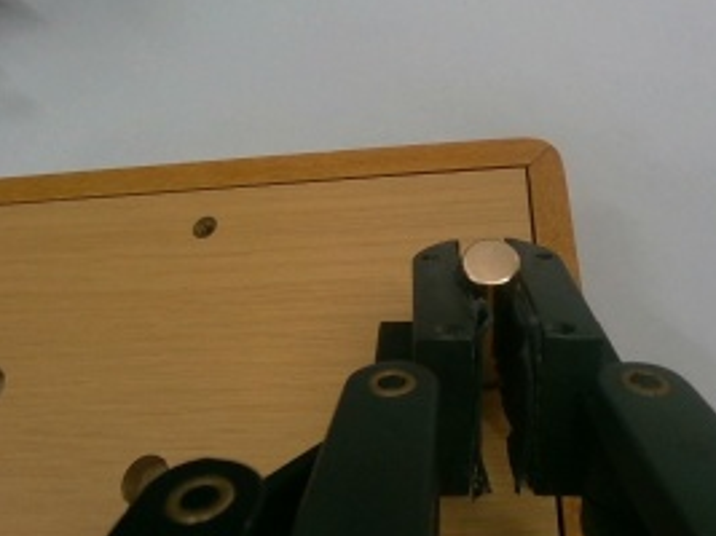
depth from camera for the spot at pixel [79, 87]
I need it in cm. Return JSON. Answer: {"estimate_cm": 24.0}
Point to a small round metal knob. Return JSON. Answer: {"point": [489, 261]}
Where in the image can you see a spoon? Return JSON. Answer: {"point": null}
